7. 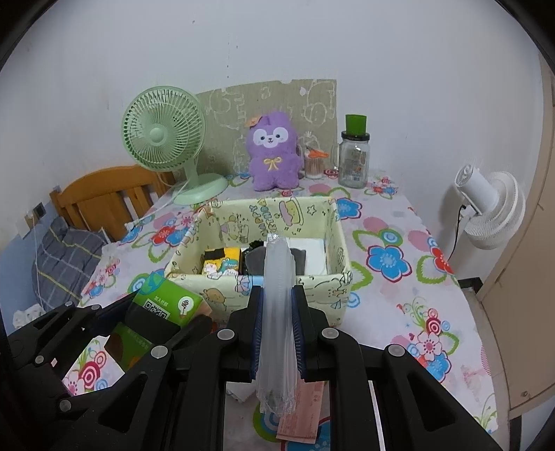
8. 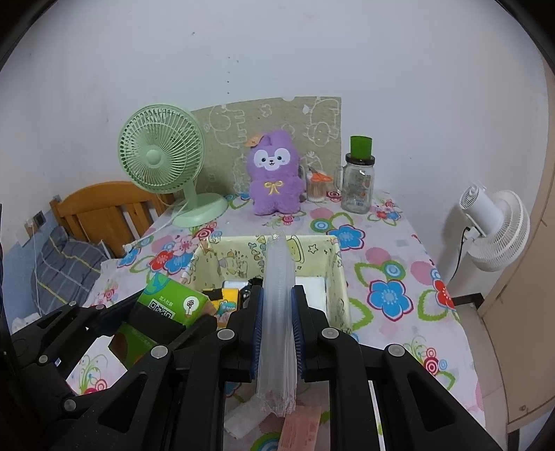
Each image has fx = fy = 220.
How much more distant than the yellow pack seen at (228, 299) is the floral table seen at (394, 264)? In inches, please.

Roughly 4.0 inches.

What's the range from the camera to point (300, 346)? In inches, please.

Roughly 2.9 inches.

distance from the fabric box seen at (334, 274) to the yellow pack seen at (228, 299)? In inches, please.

Roughly 5.3 inches.

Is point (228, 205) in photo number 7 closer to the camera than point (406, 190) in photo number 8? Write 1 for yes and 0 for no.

1

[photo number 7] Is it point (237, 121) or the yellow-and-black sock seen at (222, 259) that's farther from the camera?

Point (237, 121).

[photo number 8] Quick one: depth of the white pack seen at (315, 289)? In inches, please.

Roughly 11.9 inches.

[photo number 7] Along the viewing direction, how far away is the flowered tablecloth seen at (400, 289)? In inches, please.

Roughly 10.7 inches.

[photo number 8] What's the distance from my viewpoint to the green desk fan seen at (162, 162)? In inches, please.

Roughly 15.7 inches.

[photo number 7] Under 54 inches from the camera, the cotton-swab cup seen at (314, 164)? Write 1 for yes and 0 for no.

1

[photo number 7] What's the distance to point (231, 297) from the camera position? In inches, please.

Roughly 8.0 inches.

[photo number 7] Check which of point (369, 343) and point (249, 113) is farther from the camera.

Point (249, 113).

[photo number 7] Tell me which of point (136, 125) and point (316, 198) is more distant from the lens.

Point (136, 125).

